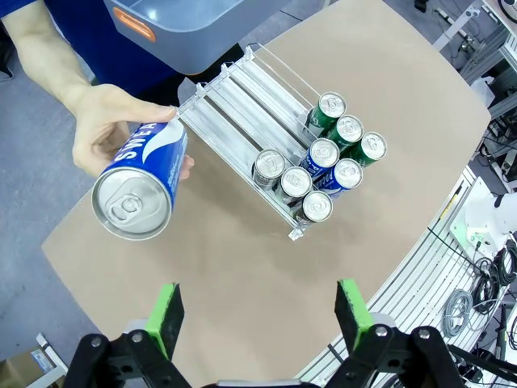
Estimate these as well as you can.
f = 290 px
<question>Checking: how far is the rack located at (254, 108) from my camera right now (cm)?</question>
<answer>About 61.9 centimetres from the camera.</answer>
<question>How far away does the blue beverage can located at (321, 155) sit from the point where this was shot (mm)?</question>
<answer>It's roughly 472 millimetres from the lens.</answer>
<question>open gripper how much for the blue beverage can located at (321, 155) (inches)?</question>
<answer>My estimate is 1.8 inches.</answer>
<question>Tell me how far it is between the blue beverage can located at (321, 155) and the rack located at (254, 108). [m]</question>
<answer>Approximately 0.225 metres.</answer>
